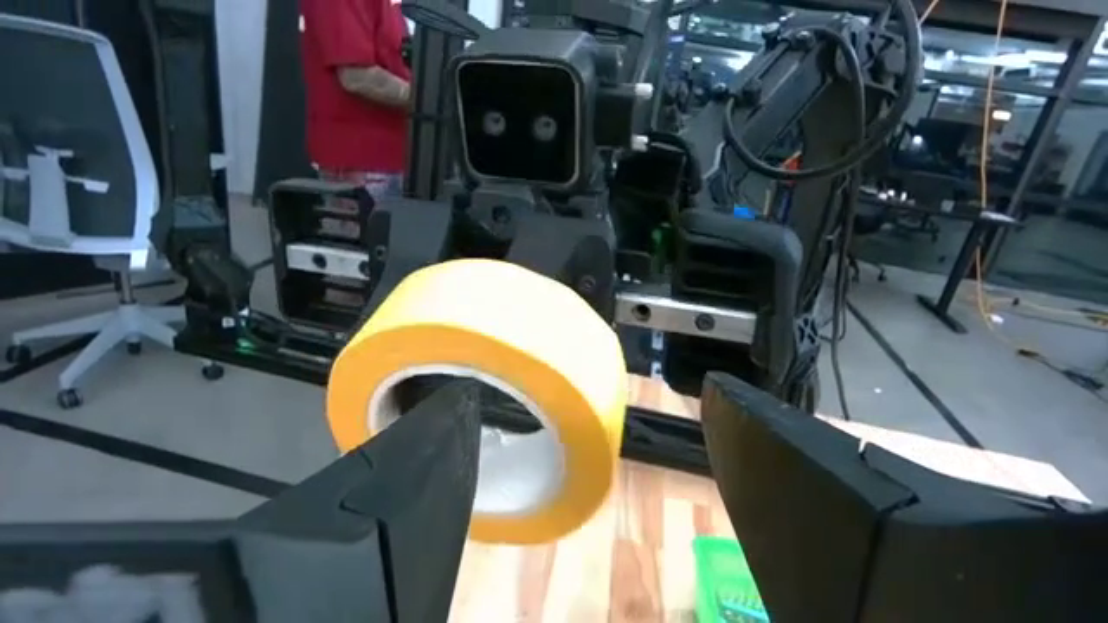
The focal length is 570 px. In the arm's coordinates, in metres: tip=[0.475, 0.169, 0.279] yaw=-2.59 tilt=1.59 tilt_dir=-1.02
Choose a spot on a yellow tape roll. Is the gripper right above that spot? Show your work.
Yellow tape roll: pixel (482, 321)
Spot straight below the gripper: (601, 438)
Gap right in the picture ≈ -0.026 m
Gap up in the picture ≈ 0.000 m
Picture right, in the arm's axes = (cos(yaw), sin(yaw)) = (cos(-2.59), sin(-2.59)) = (-0.852, -0.524)
Picture up, in the arm's axes = (-sin(yaw), cos(yaw)) = (0.524, -0.852)
Move = gap right × picture right + gap up × picture up = -0.026 × (-0.852, -0.524) + 0.000 × (0.524, -0.852) = (0.022, 0.014) m
Goal = tip + move = (0.475, 0.169) + (0.022, 0.014) = (0.497, 0.183) m
Length of the move = √(0.022² + 0.014²) = 0.026 m
Lined up (within 0.02 m)? 0.026 ≥ 0.02, so no
